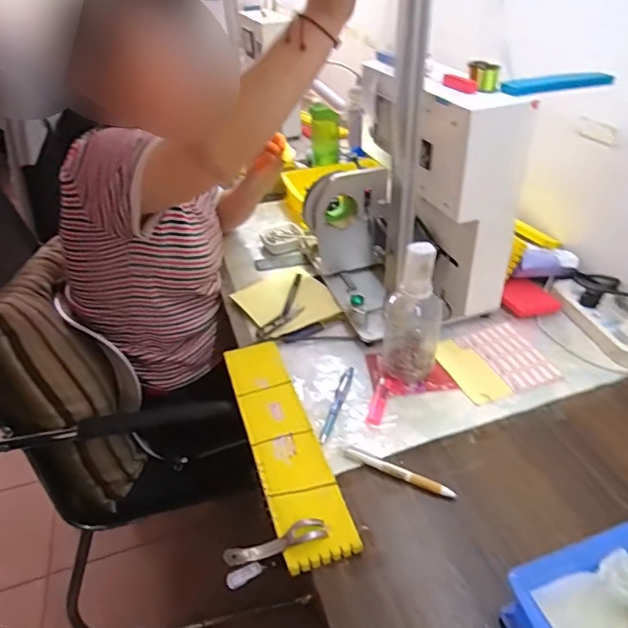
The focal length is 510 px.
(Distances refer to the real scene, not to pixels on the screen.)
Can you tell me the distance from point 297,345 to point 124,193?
333 millimetres

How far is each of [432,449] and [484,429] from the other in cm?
7.7

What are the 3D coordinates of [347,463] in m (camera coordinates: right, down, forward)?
(0.040, 0.181, 0.608)

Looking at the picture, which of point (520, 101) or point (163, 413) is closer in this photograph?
point (520, 101)

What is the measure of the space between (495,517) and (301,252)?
64.9cm

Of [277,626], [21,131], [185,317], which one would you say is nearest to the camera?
[185,317]

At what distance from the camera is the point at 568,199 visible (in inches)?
34.13

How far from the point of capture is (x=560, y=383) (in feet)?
2.30

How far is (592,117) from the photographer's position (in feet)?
2.60

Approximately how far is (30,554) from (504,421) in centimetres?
151.5

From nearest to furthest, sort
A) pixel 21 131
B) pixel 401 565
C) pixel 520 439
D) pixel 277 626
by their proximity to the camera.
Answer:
pixel 401 565 < pixel 520 439 < pixel 277 626 < pixel 21 131

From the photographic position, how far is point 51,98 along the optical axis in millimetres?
1463

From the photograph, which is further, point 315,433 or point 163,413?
point 163,413

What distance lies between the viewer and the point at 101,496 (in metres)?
0.87

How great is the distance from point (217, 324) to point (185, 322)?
0.201 ft

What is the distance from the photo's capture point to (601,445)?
61.2 centimetres

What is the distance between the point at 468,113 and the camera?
63.2 cm

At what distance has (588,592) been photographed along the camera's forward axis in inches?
17.65

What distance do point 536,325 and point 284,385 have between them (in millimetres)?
418

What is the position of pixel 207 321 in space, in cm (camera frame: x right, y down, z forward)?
(-19.8, 1.4, 93.8)

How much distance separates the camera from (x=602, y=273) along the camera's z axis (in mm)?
848

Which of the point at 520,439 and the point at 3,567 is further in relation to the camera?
the point at 3,567

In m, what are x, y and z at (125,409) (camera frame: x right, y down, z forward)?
(-0.314, 0.160, 0.845)
